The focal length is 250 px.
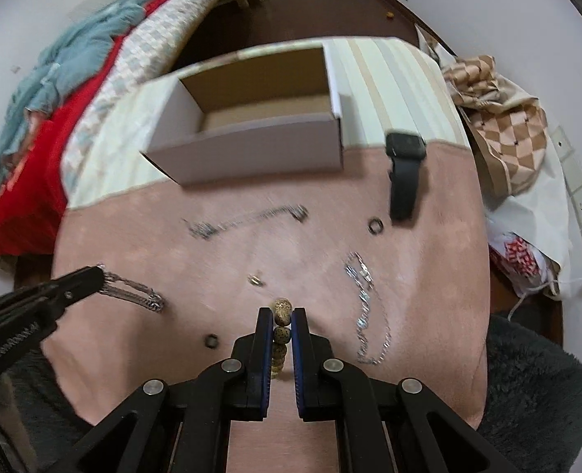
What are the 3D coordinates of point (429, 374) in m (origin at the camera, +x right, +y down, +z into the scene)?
(0.111, 0.107, 0.158)

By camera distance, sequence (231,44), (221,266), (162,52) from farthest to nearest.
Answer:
(231,44) → (162,52) → (221,266)

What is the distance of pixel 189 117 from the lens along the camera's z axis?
273 mm

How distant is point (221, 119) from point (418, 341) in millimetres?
318

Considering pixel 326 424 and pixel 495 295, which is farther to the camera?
pixel 495 295

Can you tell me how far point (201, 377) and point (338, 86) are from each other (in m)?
0.324

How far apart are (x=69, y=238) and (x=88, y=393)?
0.784 feet

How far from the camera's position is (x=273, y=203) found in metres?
0.235

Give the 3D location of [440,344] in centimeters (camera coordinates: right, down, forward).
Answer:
(12.1, 8.4, 16.5)

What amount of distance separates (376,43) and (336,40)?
2.50 inches

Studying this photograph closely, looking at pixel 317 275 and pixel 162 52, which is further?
pixel 162 52

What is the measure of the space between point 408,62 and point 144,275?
1.414ft

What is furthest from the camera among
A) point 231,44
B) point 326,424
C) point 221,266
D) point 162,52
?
point 231,44

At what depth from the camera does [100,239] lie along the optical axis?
0.894 ft

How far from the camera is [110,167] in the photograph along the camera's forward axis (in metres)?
0.315

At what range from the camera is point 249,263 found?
0.220 metres

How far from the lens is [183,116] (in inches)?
10.31

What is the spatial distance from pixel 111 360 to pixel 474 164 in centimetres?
46.2

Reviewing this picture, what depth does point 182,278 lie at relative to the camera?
229 mm

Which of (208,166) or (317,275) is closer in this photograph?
(317,275)

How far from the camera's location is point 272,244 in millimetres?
222

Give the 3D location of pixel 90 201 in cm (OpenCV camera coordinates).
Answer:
(-31.0, -5.9, 30.3)

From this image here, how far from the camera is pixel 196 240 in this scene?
9.43 inches
